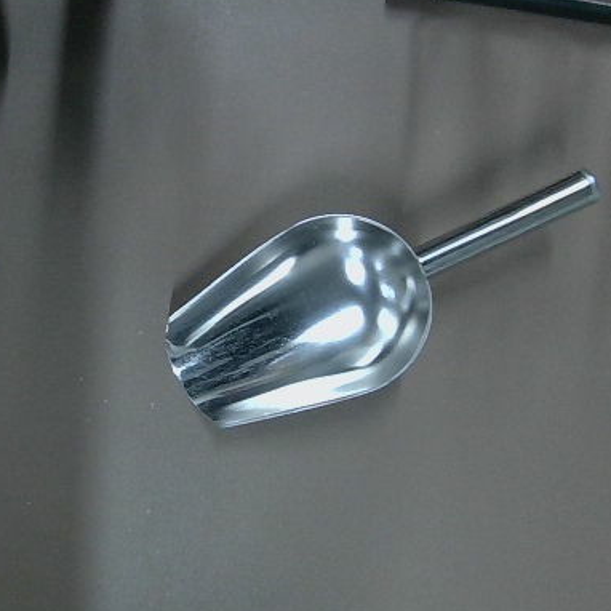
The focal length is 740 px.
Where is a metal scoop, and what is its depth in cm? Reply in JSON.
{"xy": [317, 319], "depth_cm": 40.7}
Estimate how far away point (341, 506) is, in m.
0.441
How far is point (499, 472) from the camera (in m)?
0.441
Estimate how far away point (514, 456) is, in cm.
44.0
